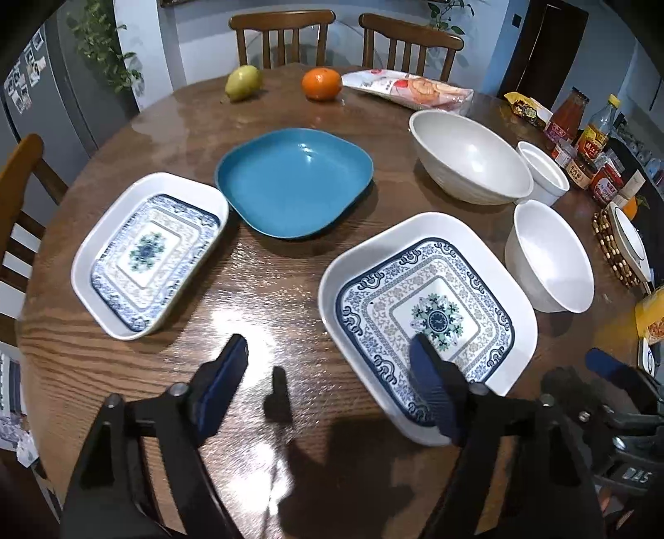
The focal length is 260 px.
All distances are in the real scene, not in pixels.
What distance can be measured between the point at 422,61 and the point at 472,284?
1083 millimetres

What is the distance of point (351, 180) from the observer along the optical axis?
22.6cm

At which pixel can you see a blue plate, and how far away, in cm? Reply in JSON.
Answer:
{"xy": [295, 183], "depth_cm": 22.8}

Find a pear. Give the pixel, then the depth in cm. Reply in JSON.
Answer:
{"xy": [243, 83], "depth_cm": 29.6}

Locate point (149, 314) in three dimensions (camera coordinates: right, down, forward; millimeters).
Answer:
(-141, 34, 155)

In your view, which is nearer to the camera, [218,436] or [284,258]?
[218,436]

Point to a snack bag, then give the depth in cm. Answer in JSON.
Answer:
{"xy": [411, 89], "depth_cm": 30.5}

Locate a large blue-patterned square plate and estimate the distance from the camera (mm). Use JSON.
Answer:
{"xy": [428, 315], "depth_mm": 174}

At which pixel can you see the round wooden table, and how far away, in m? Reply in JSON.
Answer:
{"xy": [266, 290], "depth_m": 0.178}

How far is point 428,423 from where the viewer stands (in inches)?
5.36

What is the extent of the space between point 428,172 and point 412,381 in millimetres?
182

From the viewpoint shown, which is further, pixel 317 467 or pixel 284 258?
pixel 284 258

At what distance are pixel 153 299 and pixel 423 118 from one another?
30.9 cm

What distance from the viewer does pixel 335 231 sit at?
20.7 cm

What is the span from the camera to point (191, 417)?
0.062 m

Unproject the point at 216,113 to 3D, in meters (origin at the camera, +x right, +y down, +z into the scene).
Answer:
(-0.182, -0.243, 0.308)

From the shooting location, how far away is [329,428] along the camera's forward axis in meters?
0.135

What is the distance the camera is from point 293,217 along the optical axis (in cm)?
20.8

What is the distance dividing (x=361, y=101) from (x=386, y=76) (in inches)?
4.74

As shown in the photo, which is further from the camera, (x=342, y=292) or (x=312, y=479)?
(x=342, y=292)

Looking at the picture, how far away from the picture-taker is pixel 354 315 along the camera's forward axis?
0.559 feet

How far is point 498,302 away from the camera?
0.184m

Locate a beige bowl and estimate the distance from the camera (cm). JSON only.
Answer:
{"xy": [469, 158], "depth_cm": 25.2}
